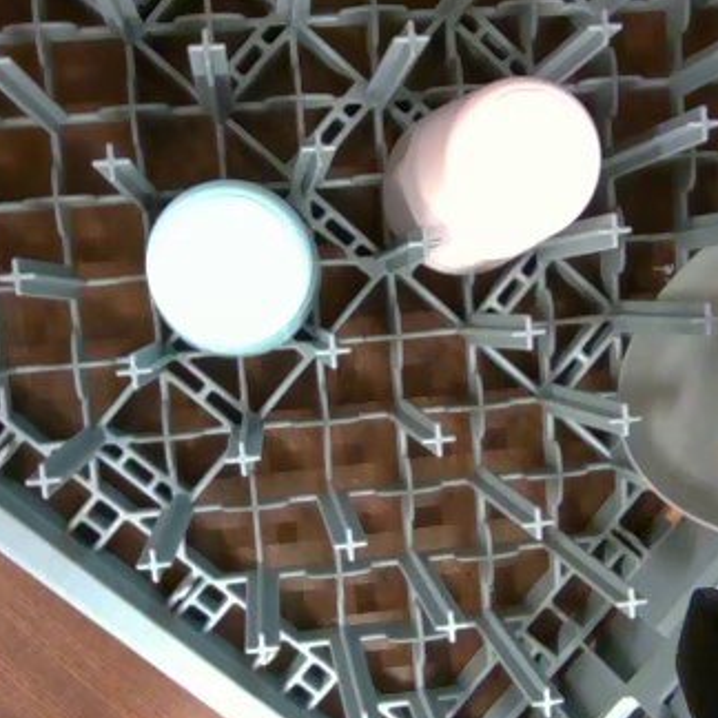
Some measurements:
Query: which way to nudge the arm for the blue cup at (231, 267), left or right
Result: left
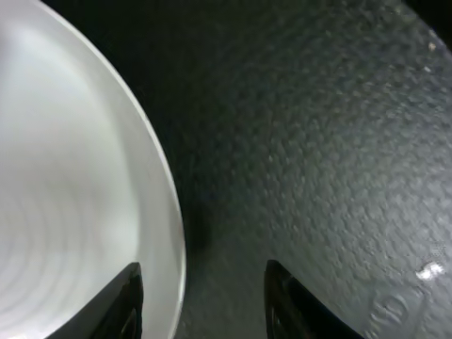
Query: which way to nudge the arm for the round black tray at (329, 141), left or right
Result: right
